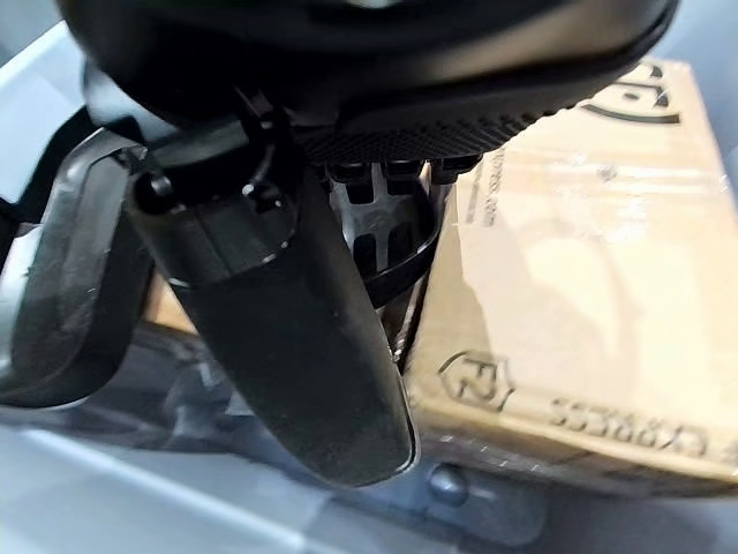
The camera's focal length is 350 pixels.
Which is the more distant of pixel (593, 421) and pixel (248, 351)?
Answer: Pixel (593, 421).
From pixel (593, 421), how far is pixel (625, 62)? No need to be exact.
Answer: 126 millimeters.
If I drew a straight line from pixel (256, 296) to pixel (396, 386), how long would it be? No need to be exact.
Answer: 43 millimeters.
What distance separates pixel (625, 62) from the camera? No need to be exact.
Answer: 48 millimeters.
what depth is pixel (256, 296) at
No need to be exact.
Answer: 56 millimeters.
